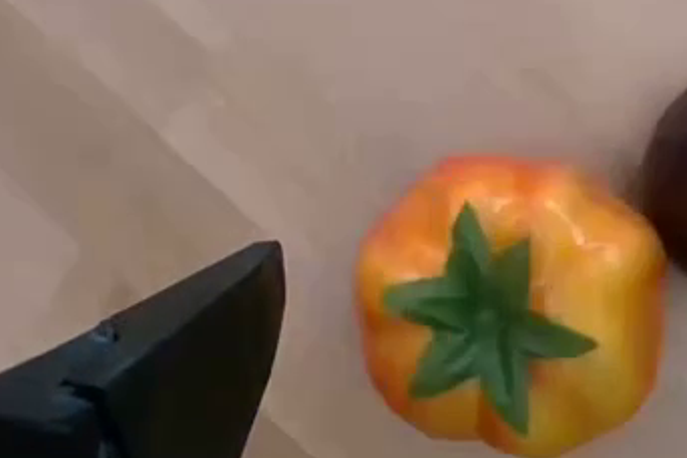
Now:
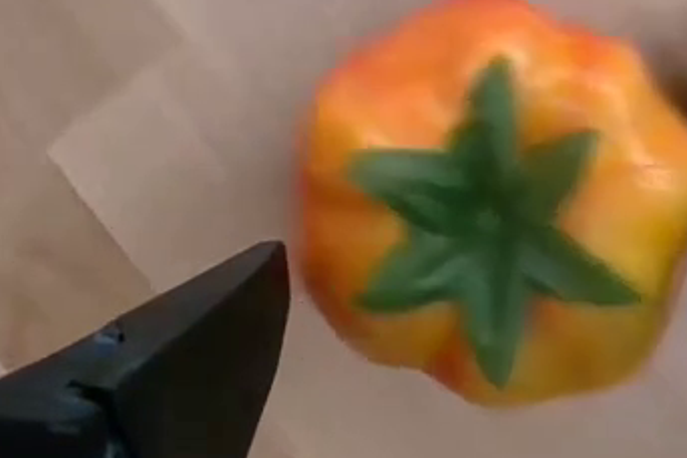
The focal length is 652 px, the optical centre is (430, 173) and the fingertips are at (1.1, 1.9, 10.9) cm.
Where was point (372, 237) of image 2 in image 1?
[411, 345]
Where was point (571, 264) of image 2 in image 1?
[547, 333]
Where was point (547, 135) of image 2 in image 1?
[506, 248]
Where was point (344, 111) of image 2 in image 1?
[376, 261]
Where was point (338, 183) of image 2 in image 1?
[382, 311]
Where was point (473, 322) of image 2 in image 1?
[492, 389]
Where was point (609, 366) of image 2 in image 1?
[603, 402]
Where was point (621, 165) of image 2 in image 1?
[570, 253]
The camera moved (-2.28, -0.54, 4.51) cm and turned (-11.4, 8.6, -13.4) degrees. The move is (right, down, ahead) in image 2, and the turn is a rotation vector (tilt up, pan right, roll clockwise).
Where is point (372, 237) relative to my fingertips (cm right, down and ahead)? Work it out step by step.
Match in image 1: (411, 345)
Lens distortion: small
Corrected for the turn = (411, 345) rotated by (11.4, -8.6, 13.4) degrees = (290, 194)
Parallax in x = 290 − 372 = -82 px
Pixels from centre = 290 − 430 = -140 px
Depth = (focal length × move right − pixels from centre × move ahead) / parallax = (652 × (-2.28) − (-140) × 4.51) / (-82) = (-1486.56 − (-631.4)) / (-82) = -855.16 / (-82) = 10.4 cm
Right of the camera = (x − centre x) × depth / focal length = (372 − 430) × 10.4 / 652 = -0.9 cm
Down from the camera = (y − centre y) × depth / focal length = (237 − 173) × 10.4 / 652 = 1.0 cm
Offset = (right, down, depth) − fingertips = (-0.9, 1.0, 10.4) − (1.1, 1.9, 10.9) = (-2.0, -0.9, -0.5) cm
Between the fingers? yes
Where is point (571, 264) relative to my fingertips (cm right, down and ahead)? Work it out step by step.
Match in image 1: (547, 333)
Lens distortion: small
Corrected for the turn = (547, 333) rotated by (11.4, -8.6, 13.4) degrees = (423, 210)
Parallax in x = 423 − 571 = -148 px
Pixels from centre = 423 − 430 = -7 px
Depth = (focal length × move right − pixels from centre × move ahead) / parallax = (652 × (-2.28) − (-7) × 4.51) / (-148) = (-1486.56 − (-31.57)) / (-148) = -1454.99 / (-148) = 9.8 cm
Right of the camera = (x − centre x) × depth / focal length = (571 − 430) × 9.8 / 652 = 2.1 cm
Down from the camera = (y − centre y) × depth / focal length = (264 − 173) × 9.8 / 652 = 1.4 cm
Offset = (right, down, depth) − fingertips = (2.1, 1.4, 9.8) − (1.1, 1.9, 10.9) = (1.0, -0.5, -1.1) cm
Between the fingers? yes
